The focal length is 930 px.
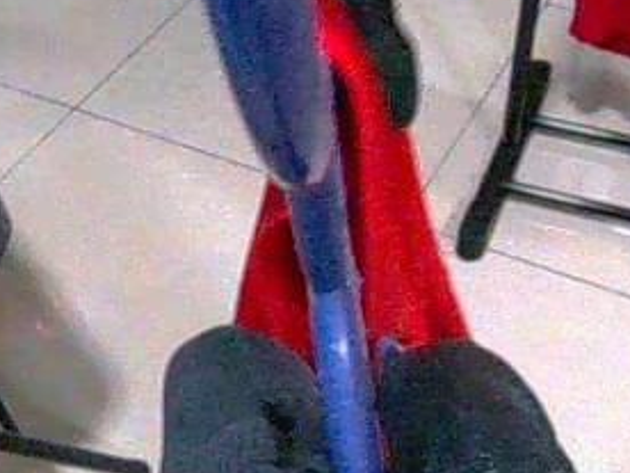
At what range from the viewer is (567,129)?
1291mm

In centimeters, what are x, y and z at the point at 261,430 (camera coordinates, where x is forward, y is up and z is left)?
(8.2, -1.8, 0.5)

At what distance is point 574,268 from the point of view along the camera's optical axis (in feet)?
3.740

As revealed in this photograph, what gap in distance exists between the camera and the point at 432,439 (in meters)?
0.072

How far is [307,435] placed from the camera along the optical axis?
3.13 inches

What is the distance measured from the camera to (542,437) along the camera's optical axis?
0.244ft

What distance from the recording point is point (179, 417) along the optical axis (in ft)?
0.299

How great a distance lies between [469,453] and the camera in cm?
6.9

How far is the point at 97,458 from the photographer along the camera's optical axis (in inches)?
35.93

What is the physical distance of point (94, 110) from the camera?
144.9 cm
